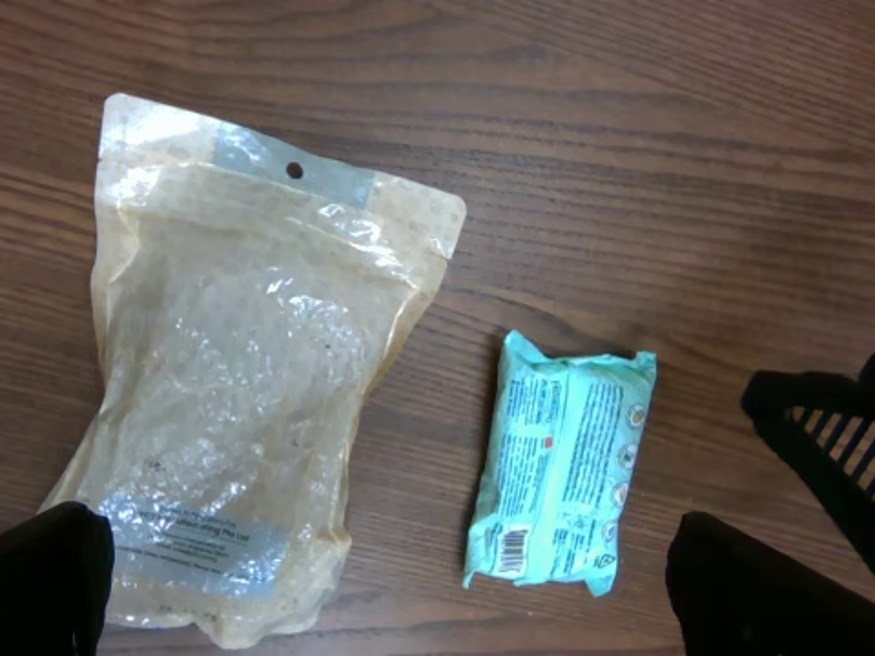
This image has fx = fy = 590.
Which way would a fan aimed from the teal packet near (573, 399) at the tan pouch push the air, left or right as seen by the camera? left
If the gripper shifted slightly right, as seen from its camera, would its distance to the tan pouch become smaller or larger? larger
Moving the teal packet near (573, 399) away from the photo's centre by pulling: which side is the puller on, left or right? right
